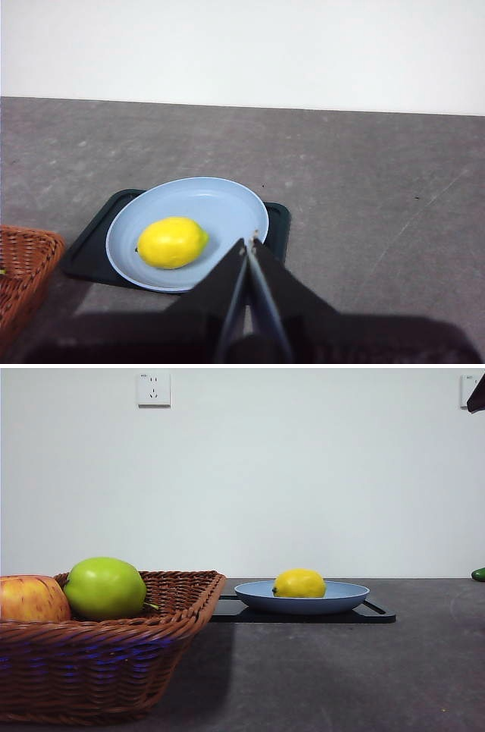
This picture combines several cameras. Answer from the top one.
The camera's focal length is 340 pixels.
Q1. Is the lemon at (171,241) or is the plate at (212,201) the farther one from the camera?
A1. It would be the plate.

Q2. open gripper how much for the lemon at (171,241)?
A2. I'd put it at 7.4 cm.

